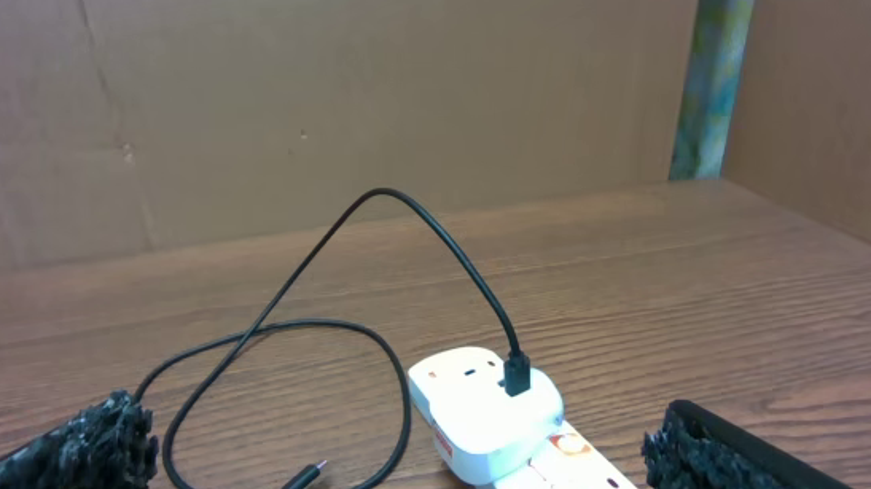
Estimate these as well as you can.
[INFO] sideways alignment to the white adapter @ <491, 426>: 3.9 cm to the right
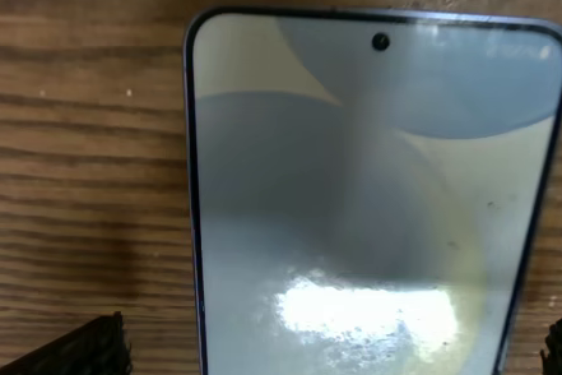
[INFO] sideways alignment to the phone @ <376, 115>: 1.2 cm to the right
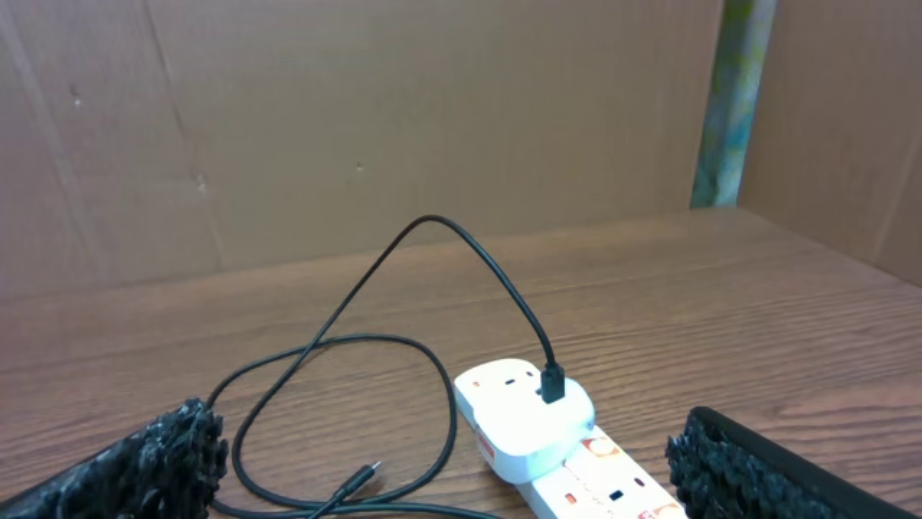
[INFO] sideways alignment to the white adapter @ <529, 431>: 3.9 cm to the right
